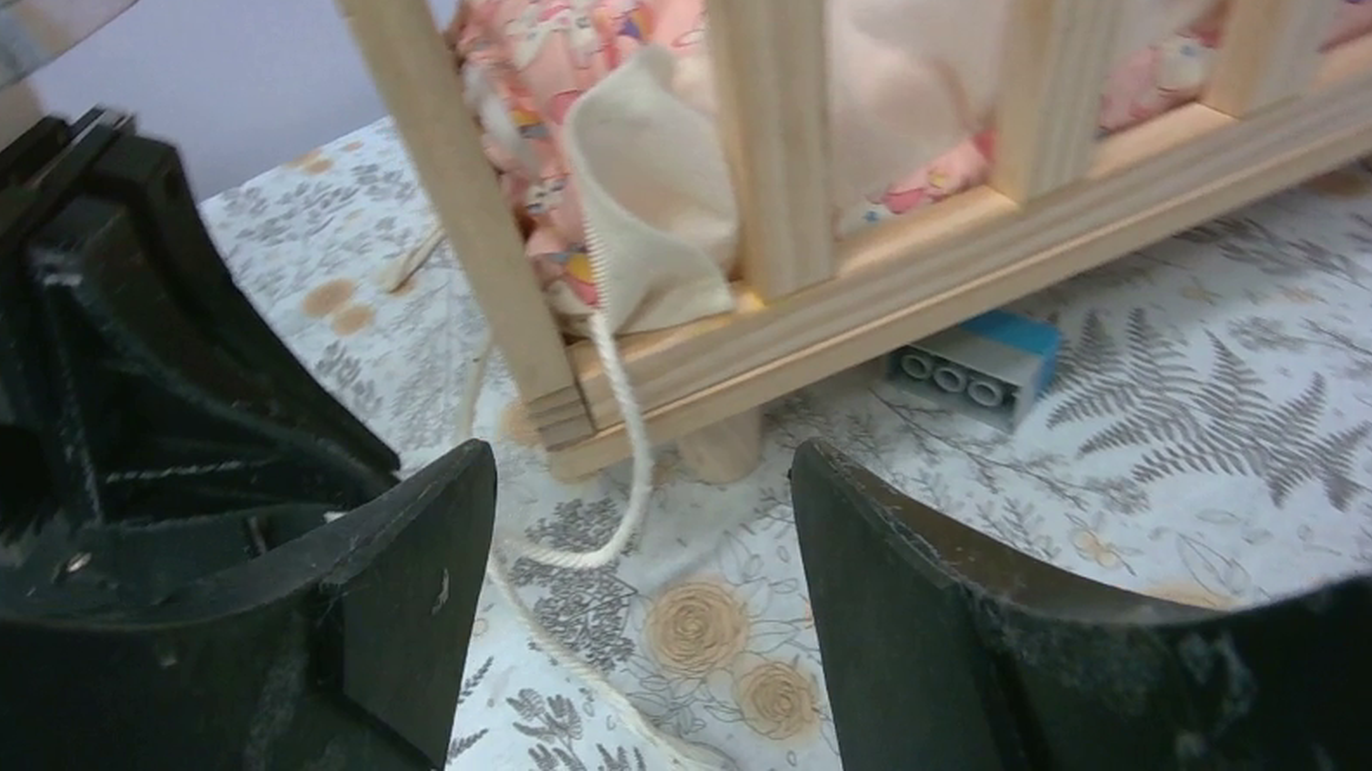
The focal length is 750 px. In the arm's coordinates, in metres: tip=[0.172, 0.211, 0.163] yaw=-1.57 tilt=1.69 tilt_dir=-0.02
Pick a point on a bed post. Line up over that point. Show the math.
Bed post: pixel (478, 229)
Spot straight below the gripper: (746, 748)
Offset right in the image ≈ -0.035 m
Offset up in the image ≈ 0.058 m
Image right, in the arm's axes = (cos(yaw), sin(yaw)) = (cos(-1.57), sin(-1.57)) = (0.001, -1.000)
Image up, in the arm's axes = (-sin(yaw), cos(yaw)) = (1.000, 0.001)
Move = offset right × image right + offset up × image up = -0.035 × (0.001, -1.000) + 0.058 × (1.000, 0.001) = (0.058, 0.035) m
Goal = tip + move = (0.172, 0.211) + (0.058, 0.035) = (0.230, 0.246) m
Length of the move = √(0.058² + 0.035²) = 0.068 m
Already lined up (within 0.02 m)? 0.068 ≥ 0.02, so no
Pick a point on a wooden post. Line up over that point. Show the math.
Wooden post: pixel (778, 82)
Spot straight below the gripper: (746, 748)
Offset right in the image ≈ 0.041 m
Offset up in the image ≈ 0.086 m
Image right, in the arm's axes = (cos(yaw), sin(yaw)) = (cos(-1.57), sin(-1.57)) = (0.001, -1.000)
Image up, in the arm's axes = (-sin(yaw), cos(yaw)) = (1.000, 0.001)
Move = offset right × image right + offset up × image up = 0.041 × (0.001, -1.000) + 0.086 × (1.000, 0.001) = (0.086, -0.041) m
Goal = tip + move = (0.172, 0.211) + (0.086, -0.041) = (0.258, 0.170) m
Length of the move = √(0.086² + (-0.041)²) = 0.095 m
Already lined up (within 0.02 m)? 0.095 ≥ 0.02, so no
